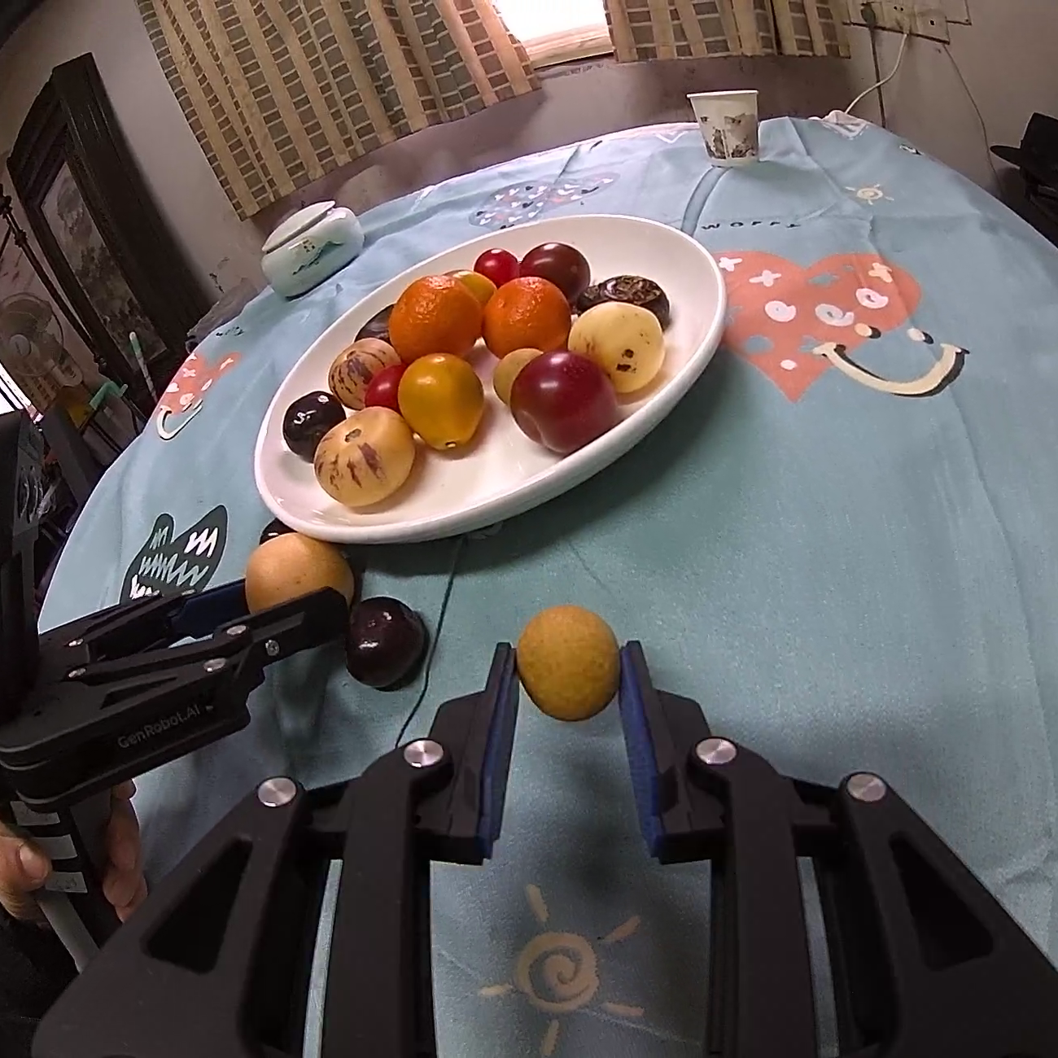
Q: Trimming the picture from its right side, which would disappear sooner: the small yellow-brown fruit near x=290, y=567 or the red tomato near x=498, y=266?
A: the red tomato
Q: If the rule is 'grab the red tomato near x=498, y=266 unless it is farther from the camera than the small yellow-brown fruit near x=290, y=567', should the red tomato near x=498, y=266 be grabbed?
A: no
Q: Looking at a see-through print of this image from behind, is the small yellow-brown fruit near x=290, y=567 to the left or right of the red tomato near x=498, y=266?
A: right
Q: A graduated filter darkens the photo progressively toward its bottom edge. Which of the tan fruit near x=620, y=336 or the pale yellow fruit near x=566, y=655 gets darkened more?
A: the pale yellow fruit
